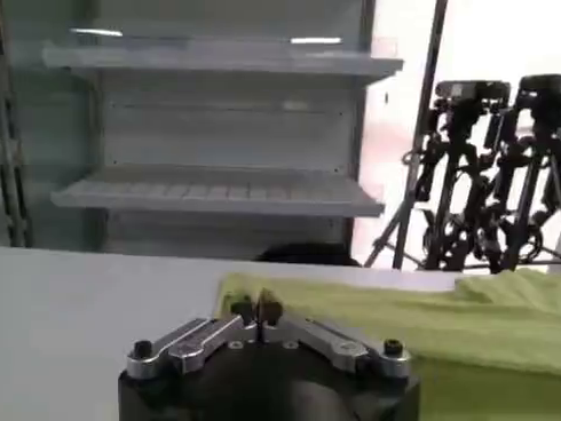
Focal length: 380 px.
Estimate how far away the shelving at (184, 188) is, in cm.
112.1
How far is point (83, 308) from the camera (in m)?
0.389
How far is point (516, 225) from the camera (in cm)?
114.6
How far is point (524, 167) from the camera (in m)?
1.156
